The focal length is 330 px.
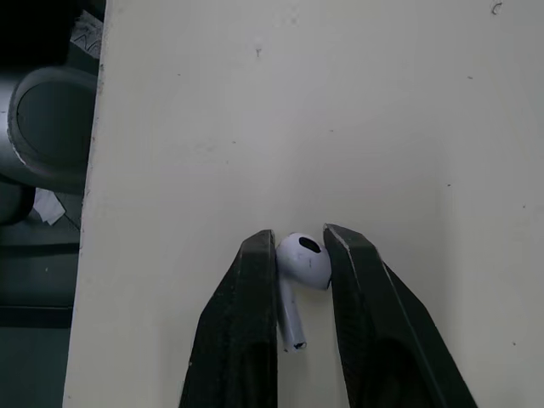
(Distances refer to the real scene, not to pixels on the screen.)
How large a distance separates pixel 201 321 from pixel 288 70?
0.08 m

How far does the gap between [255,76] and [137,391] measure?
10.8cm

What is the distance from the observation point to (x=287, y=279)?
0.292ft

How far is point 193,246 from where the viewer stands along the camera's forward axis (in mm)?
106

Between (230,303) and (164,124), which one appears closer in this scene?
(230,303)

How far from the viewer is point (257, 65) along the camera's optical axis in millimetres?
108

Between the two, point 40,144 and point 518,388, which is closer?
point 518,388

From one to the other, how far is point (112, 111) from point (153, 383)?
89 mm

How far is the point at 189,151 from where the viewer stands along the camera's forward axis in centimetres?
10.8

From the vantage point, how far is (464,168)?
0.10 m

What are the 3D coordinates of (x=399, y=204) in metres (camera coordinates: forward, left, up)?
(0.103, -0.039, 0.000)

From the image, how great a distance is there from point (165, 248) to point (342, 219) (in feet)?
0.19

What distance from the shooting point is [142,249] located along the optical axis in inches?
4.21

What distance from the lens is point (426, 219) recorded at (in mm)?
103

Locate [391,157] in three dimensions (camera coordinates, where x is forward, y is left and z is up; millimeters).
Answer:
(104, -37, 15)

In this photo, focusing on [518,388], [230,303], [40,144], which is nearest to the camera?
[230,303]

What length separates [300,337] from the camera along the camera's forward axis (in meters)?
0.09

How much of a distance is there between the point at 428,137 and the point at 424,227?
0.03 m

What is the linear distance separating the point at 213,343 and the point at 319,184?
60mm

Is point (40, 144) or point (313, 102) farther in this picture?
point (40, 144)

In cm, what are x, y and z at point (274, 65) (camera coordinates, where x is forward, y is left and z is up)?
(10.8, 0.0, 4.5)

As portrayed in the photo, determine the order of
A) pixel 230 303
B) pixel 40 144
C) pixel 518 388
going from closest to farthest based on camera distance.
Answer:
pixel 230 303
pixel 518 388
pixel 40 144

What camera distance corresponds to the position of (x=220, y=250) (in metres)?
0.10
